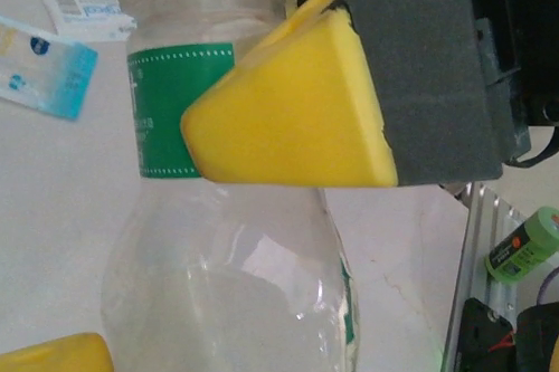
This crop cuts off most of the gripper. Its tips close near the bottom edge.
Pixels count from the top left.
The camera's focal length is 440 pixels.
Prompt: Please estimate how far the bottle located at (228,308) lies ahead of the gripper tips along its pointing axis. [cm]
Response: 0.8 centimetres

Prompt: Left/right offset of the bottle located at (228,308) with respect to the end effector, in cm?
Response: left 2.3 centimetres

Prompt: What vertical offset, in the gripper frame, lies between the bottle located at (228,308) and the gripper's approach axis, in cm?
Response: up 0.5 centimetres

